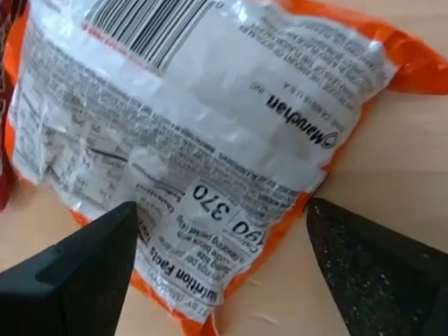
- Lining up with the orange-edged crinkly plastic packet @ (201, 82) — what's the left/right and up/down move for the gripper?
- left 0.9 centimetres; up 4.5 centimetres
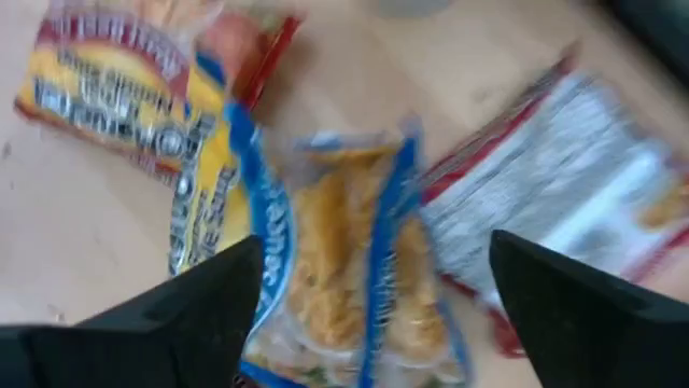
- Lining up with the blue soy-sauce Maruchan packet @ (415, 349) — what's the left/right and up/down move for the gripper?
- right 2.3 centimetres; down 6.9 centimetres
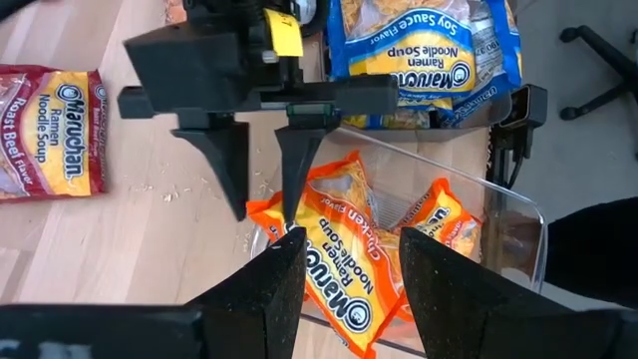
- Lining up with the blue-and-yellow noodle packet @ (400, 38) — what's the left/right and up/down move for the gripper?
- right 5.4 centimetres; up 7.7 centimetres
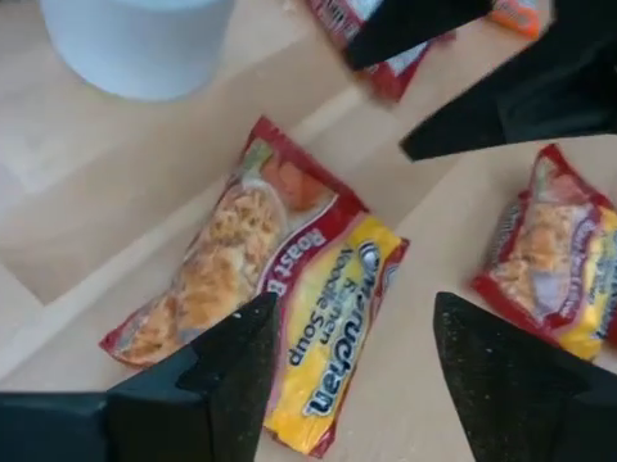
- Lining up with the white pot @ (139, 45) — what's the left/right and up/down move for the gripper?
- left 9.4 centimetres; up 7.3 centimetres
